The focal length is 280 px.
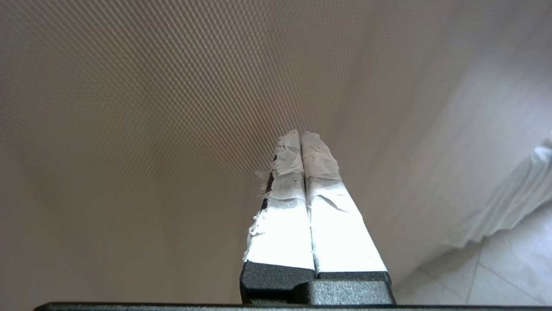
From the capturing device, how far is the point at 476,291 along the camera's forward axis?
90.4cm

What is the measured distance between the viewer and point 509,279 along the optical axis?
3.177ft

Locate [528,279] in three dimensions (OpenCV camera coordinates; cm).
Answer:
(90.9, 43.5, 98.5)

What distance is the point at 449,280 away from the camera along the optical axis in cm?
92.2

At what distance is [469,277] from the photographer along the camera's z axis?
3.096 ft

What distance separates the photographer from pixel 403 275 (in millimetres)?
762

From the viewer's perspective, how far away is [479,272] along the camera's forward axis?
0.966 meters

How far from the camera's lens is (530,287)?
37.78 inches

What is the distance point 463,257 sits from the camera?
3.303 feet

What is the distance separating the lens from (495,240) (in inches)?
43.54
